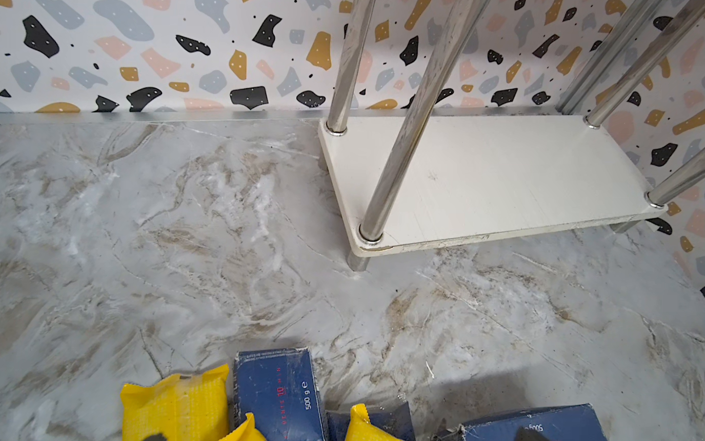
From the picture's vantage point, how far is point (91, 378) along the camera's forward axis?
0.299 m

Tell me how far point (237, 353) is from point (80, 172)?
29.1cm

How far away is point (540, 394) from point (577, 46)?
0.598 metres

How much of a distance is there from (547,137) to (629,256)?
0.705 ft

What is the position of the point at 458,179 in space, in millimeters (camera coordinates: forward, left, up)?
(453, -135, 47)

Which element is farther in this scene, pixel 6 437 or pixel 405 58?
pixel 405 58

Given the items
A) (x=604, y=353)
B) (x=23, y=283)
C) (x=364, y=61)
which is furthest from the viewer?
(x=364, y=61)

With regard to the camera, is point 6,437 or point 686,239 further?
point 686,239

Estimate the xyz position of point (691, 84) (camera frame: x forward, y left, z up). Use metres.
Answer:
(0.590, -0.544, 0.202)

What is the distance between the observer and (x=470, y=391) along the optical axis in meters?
0.367

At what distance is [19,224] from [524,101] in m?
0.836

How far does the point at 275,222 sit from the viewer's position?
0.438 m

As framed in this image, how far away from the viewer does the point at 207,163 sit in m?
0.467

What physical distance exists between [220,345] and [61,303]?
0.160 meters

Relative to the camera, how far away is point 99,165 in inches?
16.88

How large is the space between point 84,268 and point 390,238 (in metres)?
0.326

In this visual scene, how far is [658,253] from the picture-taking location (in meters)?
0.560

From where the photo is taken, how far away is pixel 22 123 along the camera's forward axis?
1.443 ft

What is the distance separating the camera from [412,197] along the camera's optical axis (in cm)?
41.9

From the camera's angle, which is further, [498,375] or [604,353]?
[604,353]

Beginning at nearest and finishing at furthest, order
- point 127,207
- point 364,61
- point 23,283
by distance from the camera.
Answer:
point 23,283, point 127,207, point 364,61

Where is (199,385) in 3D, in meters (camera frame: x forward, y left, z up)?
(0.295, 0.137, -0.139)

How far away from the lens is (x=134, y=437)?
0.264 meters
